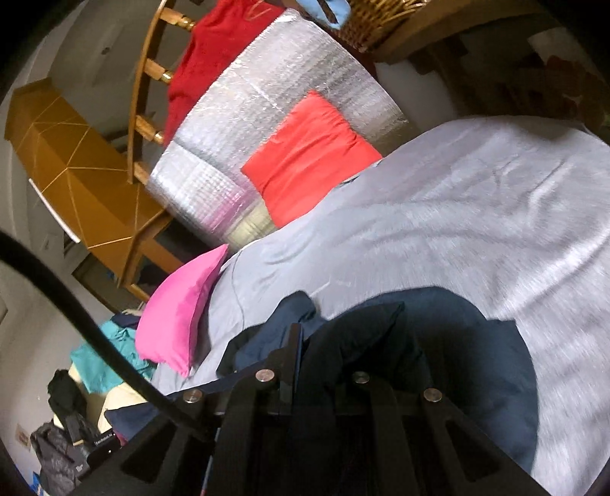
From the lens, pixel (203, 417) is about 0.061 m away.
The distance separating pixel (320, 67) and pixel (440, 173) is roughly 0.610 m.
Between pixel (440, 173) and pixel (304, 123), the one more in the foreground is pixel (440, 173).
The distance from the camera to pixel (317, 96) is 0.629 m.
